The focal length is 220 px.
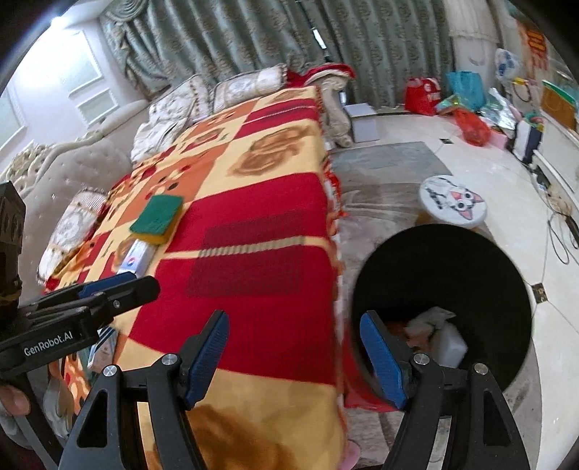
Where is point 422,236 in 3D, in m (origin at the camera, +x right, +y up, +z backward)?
(0.149, 0.023, -0.222)

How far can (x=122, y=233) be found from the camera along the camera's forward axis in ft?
1.405

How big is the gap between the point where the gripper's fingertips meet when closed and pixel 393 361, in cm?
6.8

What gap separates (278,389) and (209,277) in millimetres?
148

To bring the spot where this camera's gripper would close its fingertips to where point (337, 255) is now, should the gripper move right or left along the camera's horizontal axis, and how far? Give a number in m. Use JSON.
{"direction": "right", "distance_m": 0.053}

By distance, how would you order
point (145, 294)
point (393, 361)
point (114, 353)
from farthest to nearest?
1. point (114, 353)
2. point (145, 294)
3. point (393, 361)

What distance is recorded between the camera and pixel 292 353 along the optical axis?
16.8 centimetres

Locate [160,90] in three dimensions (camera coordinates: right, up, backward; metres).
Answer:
(-1.323, 1.683, -1.490)

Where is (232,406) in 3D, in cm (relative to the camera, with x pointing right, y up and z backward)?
(-4.8, -12.4, -15.0)

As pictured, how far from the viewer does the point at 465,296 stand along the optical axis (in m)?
0.236

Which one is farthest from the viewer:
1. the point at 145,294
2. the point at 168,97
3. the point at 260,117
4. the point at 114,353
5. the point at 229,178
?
the point at 168,97

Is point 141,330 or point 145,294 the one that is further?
point 141,330

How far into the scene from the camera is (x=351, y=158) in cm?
116.7

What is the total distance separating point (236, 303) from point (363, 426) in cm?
53.8

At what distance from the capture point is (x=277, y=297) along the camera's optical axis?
20.4 centimetres

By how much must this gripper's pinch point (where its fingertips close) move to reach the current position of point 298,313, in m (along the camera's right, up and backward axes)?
(0.005, -0.012, -0.060)

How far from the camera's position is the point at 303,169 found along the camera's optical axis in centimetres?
32.6

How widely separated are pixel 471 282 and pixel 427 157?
3.756 feet

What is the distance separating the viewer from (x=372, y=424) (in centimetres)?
44.8

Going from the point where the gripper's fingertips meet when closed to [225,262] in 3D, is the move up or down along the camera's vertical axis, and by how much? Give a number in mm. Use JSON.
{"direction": "up", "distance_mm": 31}

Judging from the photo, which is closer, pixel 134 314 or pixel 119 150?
pixel 134 314

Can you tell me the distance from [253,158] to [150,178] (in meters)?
0.448

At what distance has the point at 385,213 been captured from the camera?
857 mm

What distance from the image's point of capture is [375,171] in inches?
40.95

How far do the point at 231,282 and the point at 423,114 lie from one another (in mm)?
2078

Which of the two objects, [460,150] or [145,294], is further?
[460,150]

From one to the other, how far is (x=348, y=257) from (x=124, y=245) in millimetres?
699
